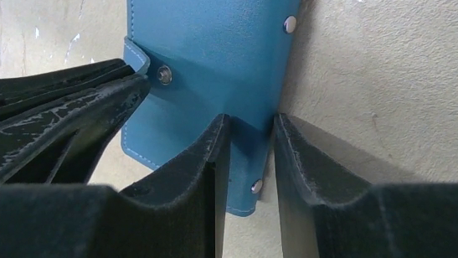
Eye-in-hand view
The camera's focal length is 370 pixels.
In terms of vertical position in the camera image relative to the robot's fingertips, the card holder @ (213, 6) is further up.
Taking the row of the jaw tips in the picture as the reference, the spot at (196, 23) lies above it.
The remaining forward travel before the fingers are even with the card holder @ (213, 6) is 3.0 cm.
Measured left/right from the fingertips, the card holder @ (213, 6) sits 1.5 cm left.
